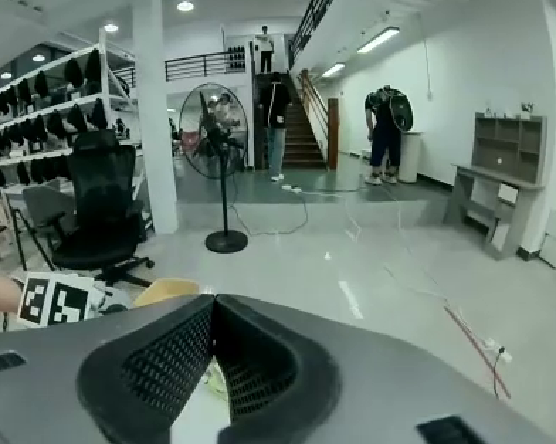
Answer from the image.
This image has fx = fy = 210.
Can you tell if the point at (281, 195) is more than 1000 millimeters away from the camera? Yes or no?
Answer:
Yes.
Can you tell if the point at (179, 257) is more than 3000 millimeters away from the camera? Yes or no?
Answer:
No.
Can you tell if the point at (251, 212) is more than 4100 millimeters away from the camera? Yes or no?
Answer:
No.
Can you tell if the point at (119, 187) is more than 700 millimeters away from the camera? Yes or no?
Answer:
Yes.
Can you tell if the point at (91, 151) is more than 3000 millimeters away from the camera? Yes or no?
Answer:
No.
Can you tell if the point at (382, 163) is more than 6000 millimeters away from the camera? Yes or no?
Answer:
No.
